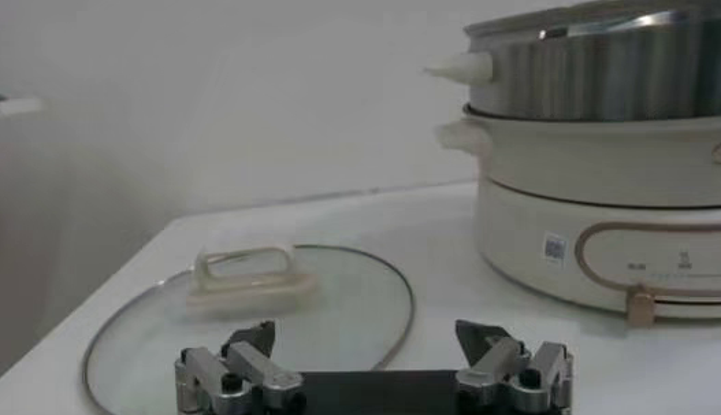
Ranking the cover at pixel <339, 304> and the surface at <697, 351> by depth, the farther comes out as the cover at pixel <339, 304>.
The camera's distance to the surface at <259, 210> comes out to 72 cm.
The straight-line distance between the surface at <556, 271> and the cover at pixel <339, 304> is 18 cm.
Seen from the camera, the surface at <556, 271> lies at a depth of 35 cm.
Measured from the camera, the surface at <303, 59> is 67 cm away.
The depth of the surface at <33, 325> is 81 cm.
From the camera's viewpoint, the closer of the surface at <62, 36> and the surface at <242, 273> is the surface at <242, 273>.
